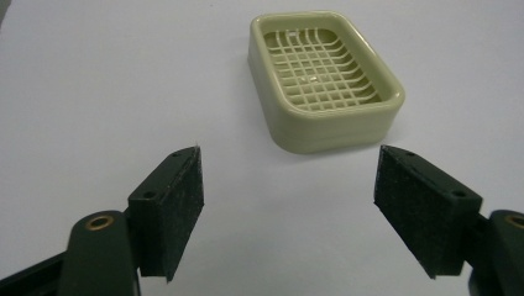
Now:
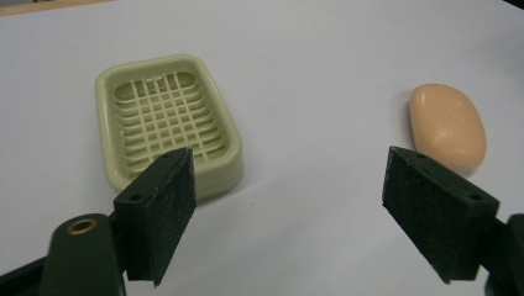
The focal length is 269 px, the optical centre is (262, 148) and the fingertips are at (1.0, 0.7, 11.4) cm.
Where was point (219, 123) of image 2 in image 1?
[373, 74]
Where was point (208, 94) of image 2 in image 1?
[358, 48]
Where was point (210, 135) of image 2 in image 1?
[360, 86]
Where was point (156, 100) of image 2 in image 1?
[300, 51]
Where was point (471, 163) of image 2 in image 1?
out of view
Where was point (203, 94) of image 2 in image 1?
[348, 50]
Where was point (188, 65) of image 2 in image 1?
[331, 22]
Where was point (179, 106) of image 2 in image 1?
[324, 59]
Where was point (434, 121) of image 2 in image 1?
out of view
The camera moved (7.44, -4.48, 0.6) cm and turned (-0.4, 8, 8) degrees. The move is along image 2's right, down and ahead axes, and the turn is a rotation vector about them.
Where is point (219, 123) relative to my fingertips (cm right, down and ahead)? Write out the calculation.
Match in image 1: (373, 74)
Lens distortion: small
With the camera's turn undone = (373, 74) rotated by (0.4, -8, -8) degrees = (321, 64)
Disparity in x = 321 - 219 = 102 px
Pixels from centre = 321 - 262 = 59 px
Depth = (focal length * move right - pixels from centre * move ahead) / disparity = (269 * 7.44 - 59 * 0.6) / 102 = (2001.36 - 35.4) / 102 = 1965.96 / 102 = 19.3 cm
Right of the camera = (x - centre x) * depth / focal length = (219 - 262) * 19.3 / 269 = -3.1 cm
Down from the camera = (y - centre y) * depth / focal length = (123 - 148) * 19.3 / 269 = -1.8 cm
From the fingertips = (right, down, depth) - fingertips = (-3.1, -1.8, 19.3) - (1.0, 0.7, 11.4) = (-4.1, -2.5, 7.9) cm
Between the fingers? no
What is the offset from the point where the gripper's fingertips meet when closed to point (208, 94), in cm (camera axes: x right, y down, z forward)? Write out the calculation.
Match in image 1: (358, 48)
Lens distortion: small
With the camera's turn undone = (358, 48) rotated by (0.4, -8, -8) degrees = (303, 40)
Disparity in x = 303 - 208 = 95 px
Pixels from centre = 303 - 262 = 41 px
Depth = (focal length * move right - pixels from centre * move ahead) / disparity = (269 * 7.44 - 41 * 0.6) / 95 = (2001.36 - 24.6) / 95 = 1976.76 / 95 = 20.8 cm
Right of the camera = (x - centre x) * depth / focal length = (208 - 262) * 20.8 / 269 = -4.2 cm
Down from the camera = (y - centre y) * depth / focal length = (94 - 148) * 20.8 / 269 = -4.2 cm
From the fingertips = (right, down, depth) - fingertips = (-4.2, -4.2, 20.8) - (1.0, 0.7, 11.4) = (-5.2, -4.9, 9.4) cm
Between the fingers? no
